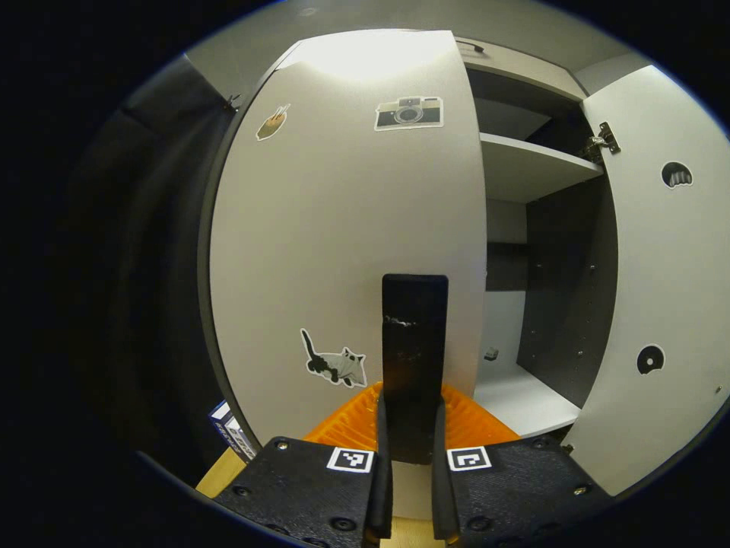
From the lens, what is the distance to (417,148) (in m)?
0.15

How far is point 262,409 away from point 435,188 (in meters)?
0.30

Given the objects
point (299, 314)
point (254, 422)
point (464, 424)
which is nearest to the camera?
point (464, 424)

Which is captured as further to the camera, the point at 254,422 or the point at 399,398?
the point at 254,422

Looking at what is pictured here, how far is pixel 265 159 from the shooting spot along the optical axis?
198mm

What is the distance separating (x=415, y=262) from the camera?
6.10 inches

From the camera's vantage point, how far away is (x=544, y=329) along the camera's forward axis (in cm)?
38.5

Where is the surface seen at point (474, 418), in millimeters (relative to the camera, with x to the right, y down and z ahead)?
(47, 77, 86)

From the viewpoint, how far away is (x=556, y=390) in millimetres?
307

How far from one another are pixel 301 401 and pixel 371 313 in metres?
0.14

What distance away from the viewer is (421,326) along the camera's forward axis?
0.11m

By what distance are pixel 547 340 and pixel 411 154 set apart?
18.51 inches

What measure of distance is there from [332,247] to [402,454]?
16.8 cm

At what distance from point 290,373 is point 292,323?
2.31 inches

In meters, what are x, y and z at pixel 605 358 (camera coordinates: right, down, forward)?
(0.327, 0.137, 0.192)

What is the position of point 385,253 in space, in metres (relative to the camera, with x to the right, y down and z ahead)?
(0.014, -0.016, 0.165)

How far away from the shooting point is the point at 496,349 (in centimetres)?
49.9

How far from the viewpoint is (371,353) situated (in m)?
0.17

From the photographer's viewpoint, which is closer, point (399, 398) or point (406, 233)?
point (399, 398)

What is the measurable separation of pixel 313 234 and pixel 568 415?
473 mm

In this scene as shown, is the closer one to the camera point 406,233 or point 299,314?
point 406,233

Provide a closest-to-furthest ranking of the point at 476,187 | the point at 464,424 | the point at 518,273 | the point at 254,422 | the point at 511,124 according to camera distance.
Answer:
the point at 464,424 < the point at 476,187 < the point at 254,422 < the point at 511,124 < the point at 518,273

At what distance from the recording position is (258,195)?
7.89 inches
